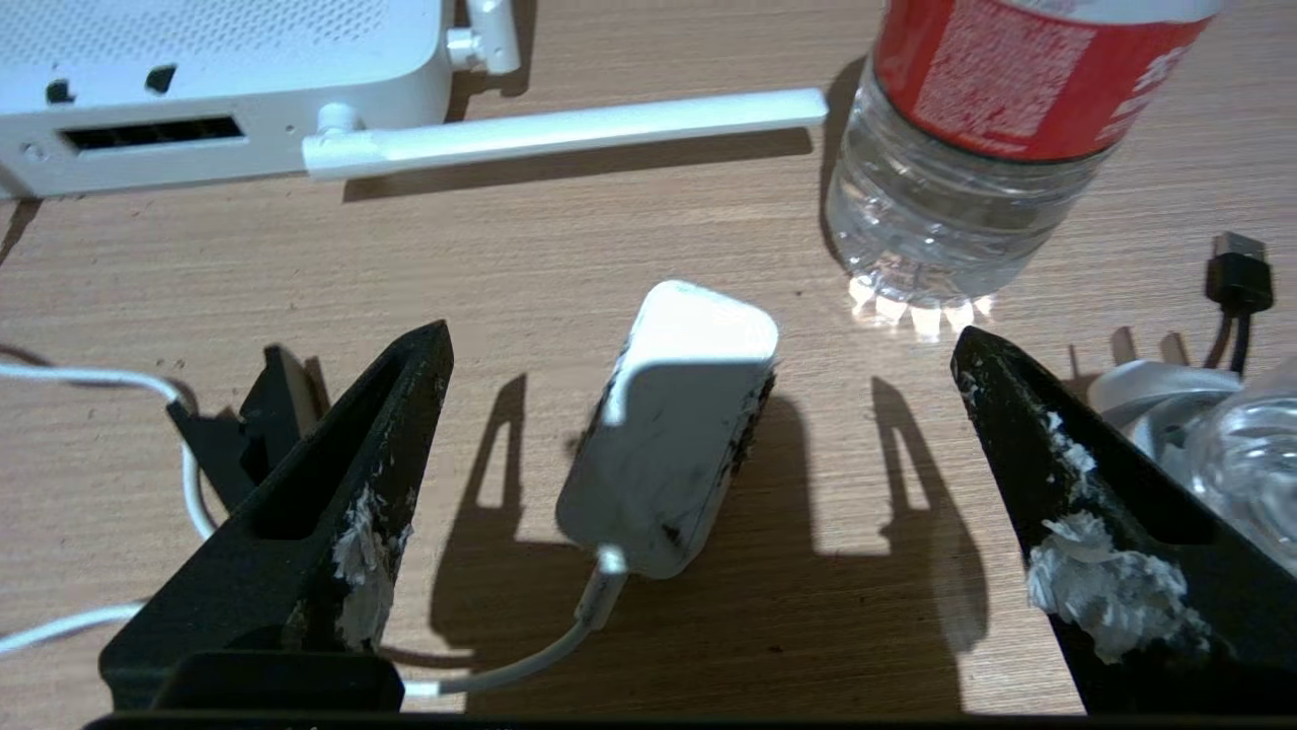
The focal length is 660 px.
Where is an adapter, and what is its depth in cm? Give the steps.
Position in the image: (673, 435)
Edge pixels: (616, 548), (729, 297)
Span in the image = sqrt((729 - 616)^2 + (548 - 297)^2) = 275 px
Real span: about 5.2 cm
Distance from the camera = focal length * real span / span in the image = 660 * 5.2 / 275 = 12.5 cm
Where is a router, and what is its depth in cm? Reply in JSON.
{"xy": [203, 92], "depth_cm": 19.7}
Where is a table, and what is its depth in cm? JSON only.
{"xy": [566, 264], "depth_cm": 20.6}
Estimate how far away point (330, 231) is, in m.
0.213
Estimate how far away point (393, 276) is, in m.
0.204
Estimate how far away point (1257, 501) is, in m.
0.116
